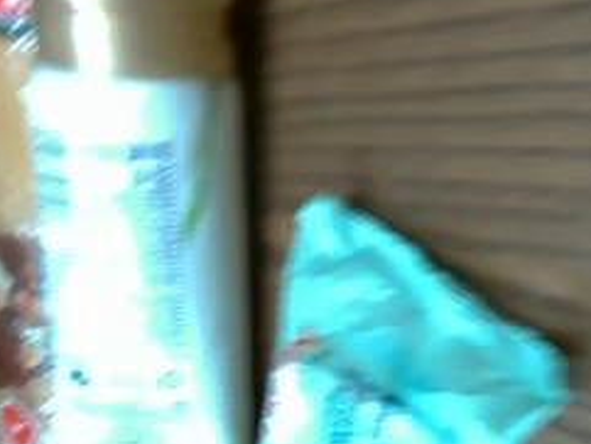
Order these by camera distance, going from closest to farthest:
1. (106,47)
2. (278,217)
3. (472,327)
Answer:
(472,327), (106,47), (278,217)

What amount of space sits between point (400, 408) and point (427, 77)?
7.8 centimetres

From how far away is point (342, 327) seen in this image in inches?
7.60

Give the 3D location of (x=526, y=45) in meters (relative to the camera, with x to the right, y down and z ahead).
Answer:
(0.050, -0.039, 0.171)

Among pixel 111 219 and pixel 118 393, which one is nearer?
pixel 111 219

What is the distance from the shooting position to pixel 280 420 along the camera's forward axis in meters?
0.200

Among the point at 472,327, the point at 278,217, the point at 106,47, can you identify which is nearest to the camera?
the point at 472,327

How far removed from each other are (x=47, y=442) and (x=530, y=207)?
0.187 metres

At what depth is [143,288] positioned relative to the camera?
22.1cm

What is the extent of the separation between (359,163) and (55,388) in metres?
0.115

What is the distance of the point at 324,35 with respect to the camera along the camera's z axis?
8.31 inches

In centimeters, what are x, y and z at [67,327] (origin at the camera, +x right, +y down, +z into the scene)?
(-6.0, 2.9, 23.2)

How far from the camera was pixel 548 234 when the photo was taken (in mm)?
175

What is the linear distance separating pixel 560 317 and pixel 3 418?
20.4 cm

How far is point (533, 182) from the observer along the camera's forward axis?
175 mm

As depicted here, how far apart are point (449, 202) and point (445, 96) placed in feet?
0.082

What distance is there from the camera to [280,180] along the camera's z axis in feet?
0.764

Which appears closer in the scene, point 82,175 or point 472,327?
point 472,327

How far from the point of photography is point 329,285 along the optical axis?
0.653 ft

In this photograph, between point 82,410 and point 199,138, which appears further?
point 82,410

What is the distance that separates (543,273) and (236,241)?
9.0 cm

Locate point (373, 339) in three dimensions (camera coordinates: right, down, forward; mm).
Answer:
(19, 28, 188)

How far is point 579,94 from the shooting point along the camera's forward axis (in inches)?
6.45
